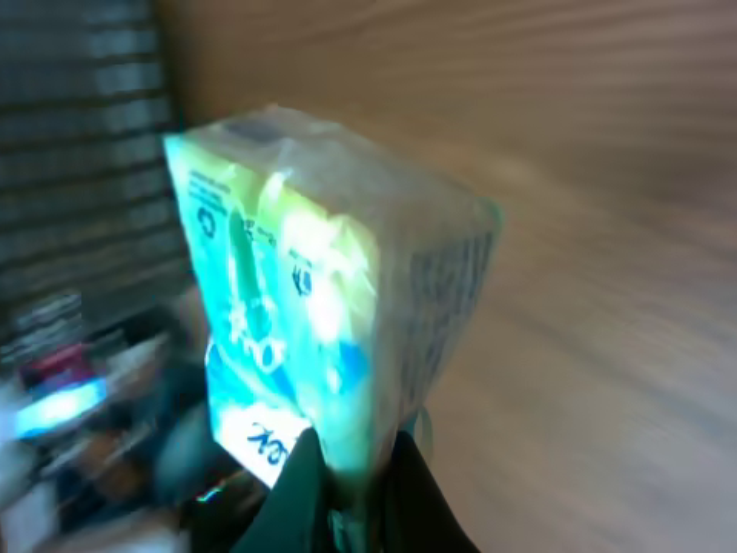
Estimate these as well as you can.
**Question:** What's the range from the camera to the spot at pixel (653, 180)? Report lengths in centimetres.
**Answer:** approximately 18.1 cm

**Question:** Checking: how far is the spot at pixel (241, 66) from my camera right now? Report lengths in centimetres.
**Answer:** approximately 41.7 cm

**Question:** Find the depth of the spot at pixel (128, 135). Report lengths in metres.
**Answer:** approximately 0.529 m

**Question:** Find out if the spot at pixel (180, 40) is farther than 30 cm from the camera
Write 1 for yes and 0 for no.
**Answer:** 1

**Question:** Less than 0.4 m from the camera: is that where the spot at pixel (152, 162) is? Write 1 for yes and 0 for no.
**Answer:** 0

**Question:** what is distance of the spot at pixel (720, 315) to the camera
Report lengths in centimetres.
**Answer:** approximately 17.5 cm

